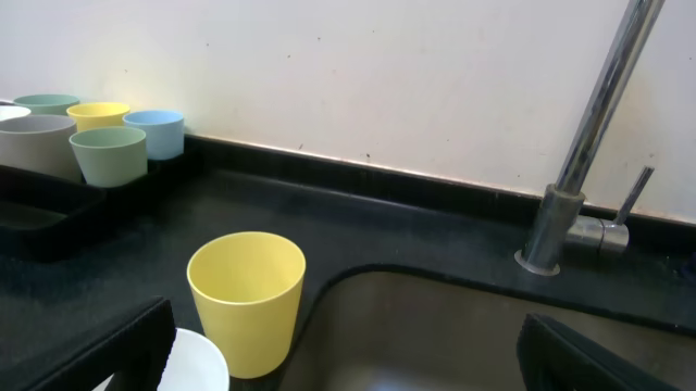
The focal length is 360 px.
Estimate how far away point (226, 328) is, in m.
0.219
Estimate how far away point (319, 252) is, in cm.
38.4
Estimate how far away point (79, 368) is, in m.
0.065
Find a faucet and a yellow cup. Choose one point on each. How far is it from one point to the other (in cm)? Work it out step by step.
Faucet: pixel (588, 163), depth ≈ 34.6 cm
Yellow cup: pixel (247, 293), depth ≈ 27.7 cm
Offset across the image ≈ 33.3 cm
Depth offset = 34.6 - 27.7 = 6.9 cm
Straight-line distance = sqrt(offset across the image^2 + depth offset^2) = sqrt(33.3^2 + 6.9^2) = 34.0 cm
